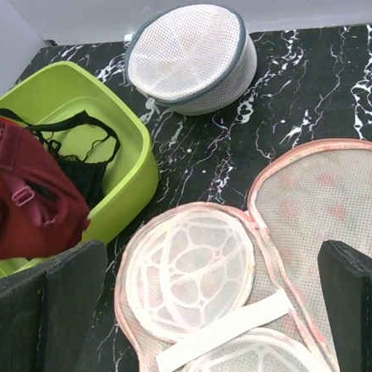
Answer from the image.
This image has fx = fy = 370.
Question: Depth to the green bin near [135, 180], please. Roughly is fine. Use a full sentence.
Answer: The green bin near [135, 180] sits 42 cm from the camera.

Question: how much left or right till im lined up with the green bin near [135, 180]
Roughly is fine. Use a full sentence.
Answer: The lateral move that lines the hand up with the green bin near [135, 180] is 10 cm to the left.

